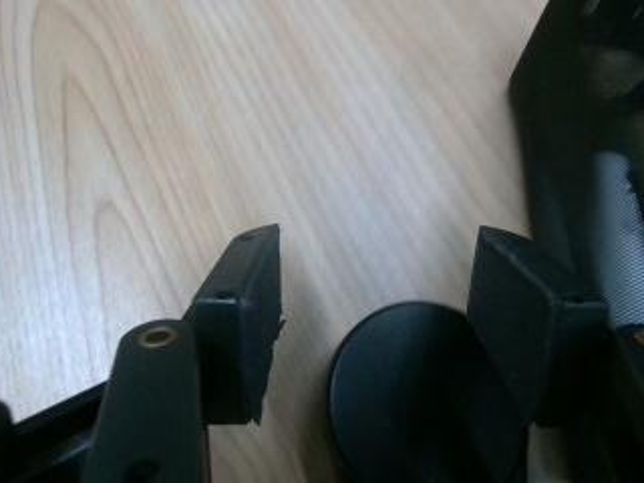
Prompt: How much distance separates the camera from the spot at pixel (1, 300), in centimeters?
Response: 11.3

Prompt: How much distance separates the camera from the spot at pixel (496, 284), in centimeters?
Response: 8.5

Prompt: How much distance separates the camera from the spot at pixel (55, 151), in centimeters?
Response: 13.3

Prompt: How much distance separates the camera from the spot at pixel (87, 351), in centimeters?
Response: 11.1

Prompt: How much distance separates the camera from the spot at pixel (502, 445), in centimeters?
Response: 9.4

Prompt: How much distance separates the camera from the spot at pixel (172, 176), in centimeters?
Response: 13.4

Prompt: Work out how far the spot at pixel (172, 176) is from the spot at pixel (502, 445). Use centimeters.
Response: 11.4

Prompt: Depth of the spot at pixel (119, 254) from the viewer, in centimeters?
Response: 12.2

